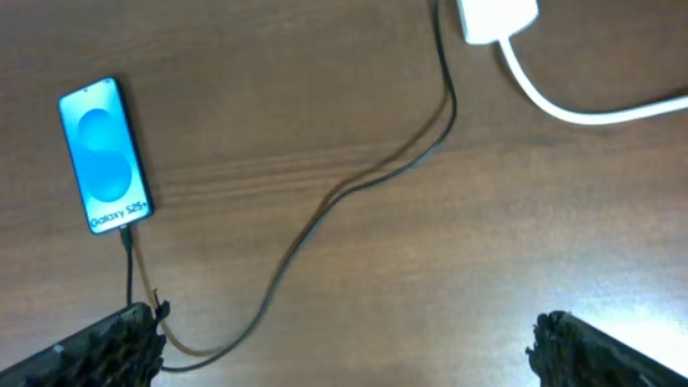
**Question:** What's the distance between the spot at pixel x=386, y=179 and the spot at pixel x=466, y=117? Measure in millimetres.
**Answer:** 97

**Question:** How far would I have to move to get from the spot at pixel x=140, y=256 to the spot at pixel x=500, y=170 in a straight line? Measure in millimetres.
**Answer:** 374

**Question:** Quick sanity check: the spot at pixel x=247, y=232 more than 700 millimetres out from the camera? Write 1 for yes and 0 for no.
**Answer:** 0

